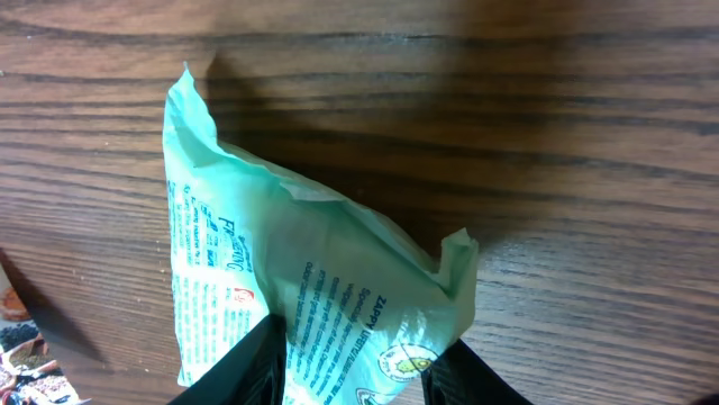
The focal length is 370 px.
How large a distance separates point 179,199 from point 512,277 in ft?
0.285

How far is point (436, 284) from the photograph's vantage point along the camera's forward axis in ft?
0.232

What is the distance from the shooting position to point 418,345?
0.071 meters

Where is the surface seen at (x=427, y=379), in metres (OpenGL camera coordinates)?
(0.017, -0.042, -0.086)

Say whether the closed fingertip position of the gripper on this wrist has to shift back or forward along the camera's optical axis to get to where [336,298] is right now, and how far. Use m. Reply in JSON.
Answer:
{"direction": "back", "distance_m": 0.017}

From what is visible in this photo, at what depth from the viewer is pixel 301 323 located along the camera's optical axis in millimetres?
84

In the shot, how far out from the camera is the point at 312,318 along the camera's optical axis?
0.082 m

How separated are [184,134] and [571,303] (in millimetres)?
104

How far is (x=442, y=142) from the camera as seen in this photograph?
80 millimetres

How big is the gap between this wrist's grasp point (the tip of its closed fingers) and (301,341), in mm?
15

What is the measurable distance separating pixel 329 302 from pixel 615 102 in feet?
0.224

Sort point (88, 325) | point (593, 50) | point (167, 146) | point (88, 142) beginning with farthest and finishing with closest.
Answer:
point (88, 325) → point (88, 142) → point (167, 146) → point (593, 50)

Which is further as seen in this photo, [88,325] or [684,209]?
[88,325]

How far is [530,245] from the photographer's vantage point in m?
0.088

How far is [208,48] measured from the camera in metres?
0.082

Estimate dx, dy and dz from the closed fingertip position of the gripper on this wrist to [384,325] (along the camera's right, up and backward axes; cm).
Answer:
(0.6, 1.0, 2.2)

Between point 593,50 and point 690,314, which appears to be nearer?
point 593,50

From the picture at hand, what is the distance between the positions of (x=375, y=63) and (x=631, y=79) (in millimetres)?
47

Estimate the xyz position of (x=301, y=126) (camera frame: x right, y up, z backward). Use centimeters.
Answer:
(-1.3, 1.8, -8.7)

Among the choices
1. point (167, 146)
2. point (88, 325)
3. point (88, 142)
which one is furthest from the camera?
point (88, 325)

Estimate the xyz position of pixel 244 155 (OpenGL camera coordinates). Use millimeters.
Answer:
(-26, 10, -84)

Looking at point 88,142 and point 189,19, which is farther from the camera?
point 88,142

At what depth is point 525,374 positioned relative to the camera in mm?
113

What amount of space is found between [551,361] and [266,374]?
0.274ft

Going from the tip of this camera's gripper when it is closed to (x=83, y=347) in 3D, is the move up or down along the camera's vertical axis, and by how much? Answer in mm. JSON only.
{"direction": "down", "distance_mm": 41}

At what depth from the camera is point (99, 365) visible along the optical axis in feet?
0.643

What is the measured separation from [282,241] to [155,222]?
0.208ft
